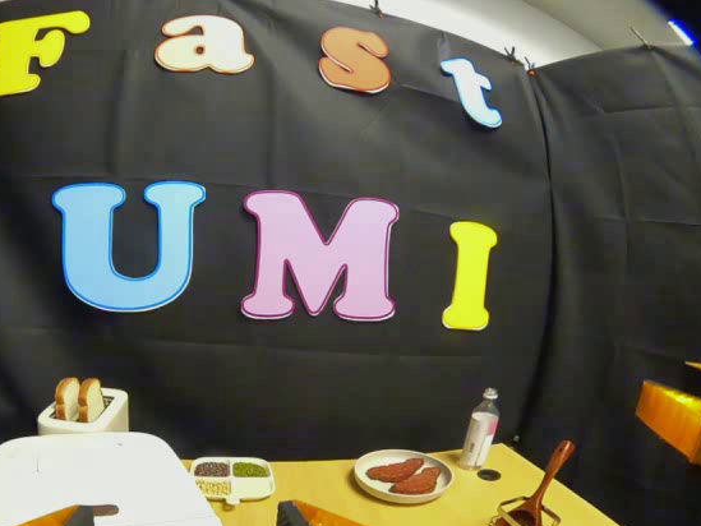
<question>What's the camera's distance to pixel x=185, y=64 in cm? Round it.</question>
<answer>82 centimeters.</answer>
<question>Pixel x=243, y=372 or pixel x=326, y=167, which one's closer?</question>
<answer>Pixel x=243, y=372.</answer>
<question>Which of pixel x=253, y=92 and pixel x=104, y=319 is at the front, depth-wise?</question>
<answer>Pixel x=104, y=319.</answer>
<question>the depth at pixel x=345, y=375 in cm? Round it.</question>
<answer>85 centimeters.</answer>
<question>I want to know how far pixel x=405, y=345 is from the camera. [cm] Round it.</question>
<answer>91 centimeters.</answer>
